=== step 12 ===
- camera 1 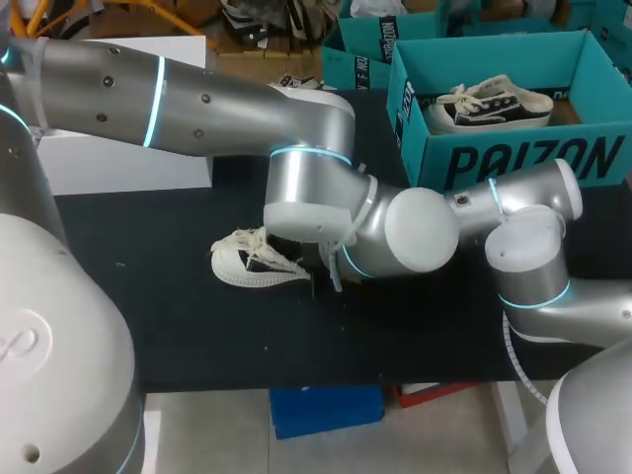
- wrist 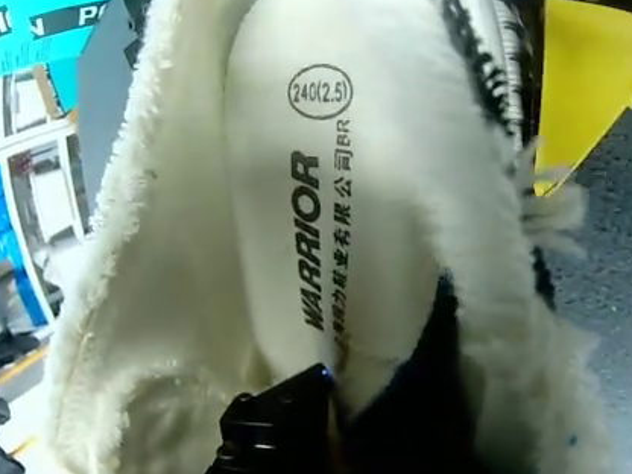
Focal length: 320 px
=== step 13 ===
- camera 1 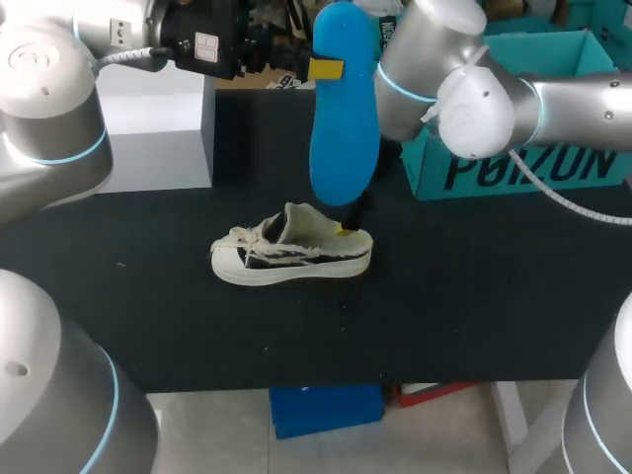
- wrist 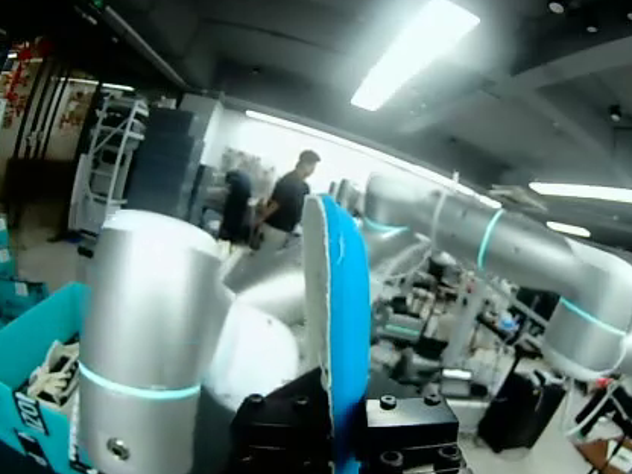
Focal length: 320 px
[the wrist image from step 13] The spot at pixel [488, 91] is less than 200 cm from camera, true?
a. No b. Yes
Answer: a. No
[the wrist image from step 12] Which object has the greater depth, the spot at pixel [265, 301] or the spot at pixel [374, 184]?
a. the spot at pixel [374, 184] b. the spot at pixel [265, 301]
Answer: b. the spot at pixel [265, 301]
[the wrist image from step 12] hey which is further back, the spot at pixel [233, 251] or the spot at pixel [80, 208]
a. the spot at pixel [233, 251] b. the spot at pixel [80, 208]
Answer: b. the spot at pixel [80, 208]
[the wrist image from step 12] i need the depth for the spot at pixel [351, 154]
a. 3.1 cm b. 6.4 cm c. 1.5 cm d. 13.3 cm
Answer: b. 6.4 cm
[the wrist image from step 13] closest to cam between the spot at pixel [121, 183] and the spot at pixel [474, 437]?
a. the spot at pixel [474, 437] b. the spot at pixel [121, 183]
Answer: a. the spot at pixel [474, 437]
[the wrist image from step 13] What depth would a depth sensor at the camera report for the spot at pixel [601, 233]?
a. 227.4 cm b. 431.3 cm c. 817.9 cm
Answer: b. 431.3 cm
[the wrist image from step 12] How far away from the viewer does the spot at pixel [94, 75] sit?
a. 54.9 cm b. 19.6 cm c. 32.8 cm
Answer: b. 19.6 cm
